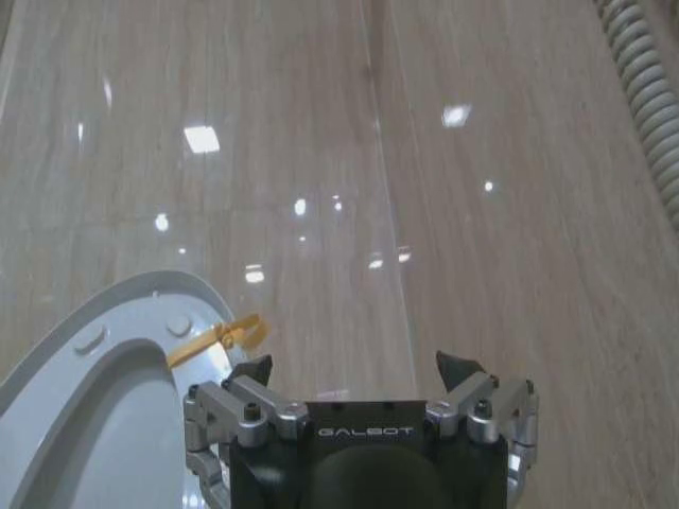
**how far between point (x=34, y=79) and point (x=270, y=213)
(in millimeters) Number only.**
731

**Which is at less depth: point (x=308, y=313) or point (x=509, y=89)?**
point (x=509, y=89)

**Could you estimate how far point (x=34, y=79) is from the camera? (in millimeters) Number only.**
906

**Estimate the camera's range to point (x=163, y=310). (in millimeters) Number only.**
510

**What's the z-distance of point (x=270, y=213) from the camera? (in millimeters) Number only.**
822

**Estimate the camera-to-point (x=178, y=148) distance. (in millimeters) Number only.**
862

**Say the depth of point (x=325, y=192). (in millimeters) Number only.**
857

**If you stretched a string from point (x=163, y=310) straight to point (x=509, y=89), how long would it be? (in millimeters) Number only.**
508

